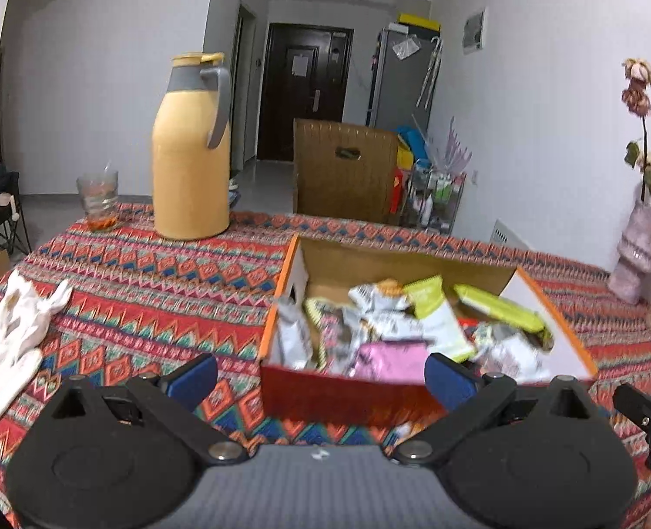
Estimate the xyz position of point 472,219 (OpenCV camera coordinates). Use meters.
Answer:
(0.890, -0.281, 1.822)

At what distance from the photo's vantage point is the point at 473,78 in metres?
1.80

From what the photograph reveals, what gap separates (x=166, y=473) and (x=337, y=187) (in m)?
1.15

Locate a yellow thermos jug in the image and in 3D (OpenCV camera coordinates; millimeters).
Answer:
(192, 155), at (-205, -170, 455)

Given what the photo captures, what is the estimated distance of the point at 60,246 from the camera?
17.59 inches

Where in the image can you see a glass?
[98,201]

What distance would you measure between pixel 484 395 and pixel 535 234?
1.40 metres

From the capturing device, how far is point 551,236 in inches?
42.11

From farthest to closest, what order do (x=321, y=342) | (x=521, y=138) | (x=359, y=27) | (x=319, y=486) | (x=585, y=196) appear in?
1. (x=359, y=27)
2. (x=521, y=138)
3. (x=585, y=196)
4. (x=321, y=342)
5. (x=319, y=486)

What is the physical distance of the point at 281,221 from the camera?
2.059ft

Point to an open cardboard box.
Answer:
(349, 396)

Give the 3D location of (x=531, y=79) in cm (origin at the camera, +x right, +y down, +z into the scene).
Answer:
(99.2, -90.0, 114.7)

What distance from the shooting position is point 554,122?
1025 millimetres

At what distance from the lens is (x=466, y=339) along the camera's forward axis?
348 mm

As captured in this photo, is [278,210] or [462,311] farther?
[278,210]

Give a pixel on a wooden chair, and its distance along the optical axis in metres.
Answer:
(347, 172), 1.137 metres

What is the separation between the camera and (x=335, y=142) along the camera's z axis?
1.11 metres

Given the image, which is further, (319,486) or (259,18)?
(259,18)

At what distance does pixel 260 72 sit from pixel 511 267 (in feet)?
15.35

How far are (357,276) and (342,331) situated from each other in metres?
0.12

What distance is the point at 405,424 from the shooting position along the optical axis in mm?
248
